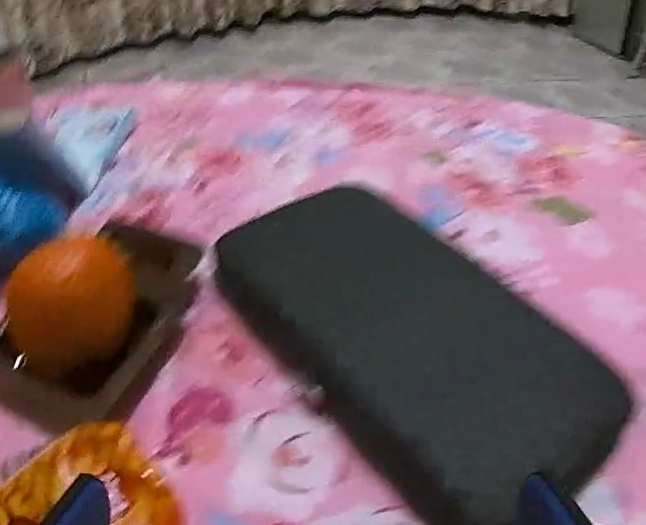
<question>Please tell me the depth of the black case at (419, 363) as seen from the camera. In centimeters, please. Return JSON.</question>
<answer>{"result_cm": 15.3}</answer>
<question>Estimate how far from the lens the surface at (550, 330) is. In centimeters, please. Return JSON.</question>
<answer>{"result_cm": 16.2}</answer>
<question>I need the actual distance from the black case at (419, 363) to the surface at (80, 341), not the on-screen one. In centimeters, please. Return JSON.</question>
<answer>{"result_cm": 10.6}</answer>
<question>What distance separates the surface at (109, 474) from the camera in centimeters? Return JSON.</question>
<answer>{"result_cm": 13.2}</answer>
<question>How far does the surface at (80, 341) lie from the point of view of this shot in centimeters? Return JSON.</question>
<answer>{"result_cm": 15.1}</answer>
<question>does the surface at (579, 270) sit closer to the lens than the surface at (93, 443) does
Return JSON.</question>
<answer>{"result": false}</answer>
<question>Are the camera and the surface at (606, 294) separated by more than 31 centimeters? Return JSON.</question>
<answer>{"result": false}</answer>
